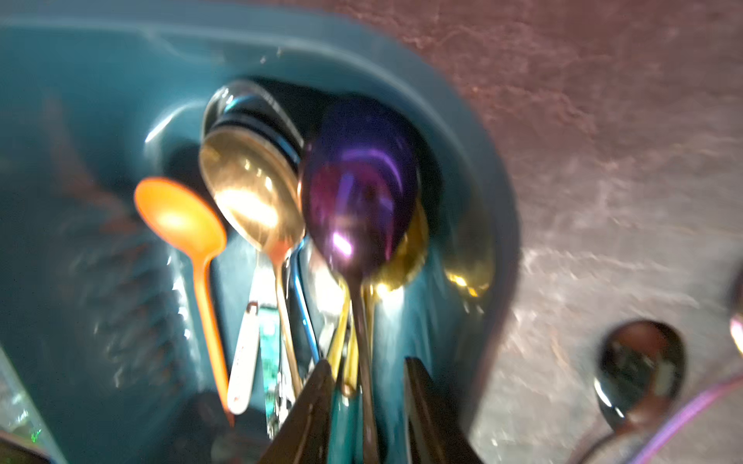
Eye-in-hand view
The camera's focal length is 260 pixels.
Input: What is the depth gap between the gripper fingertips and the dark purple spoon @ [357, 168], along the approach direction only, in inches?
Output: 0.6 inches
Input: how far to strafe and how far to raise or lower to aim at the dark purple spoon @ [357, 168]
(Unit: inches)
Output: 0.1 inches to the left; 2.6 inches up
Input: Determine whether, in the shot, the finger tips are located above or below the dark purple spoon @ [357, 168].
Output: below
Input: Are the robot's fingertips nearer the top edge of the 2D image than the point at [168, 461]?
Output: yes
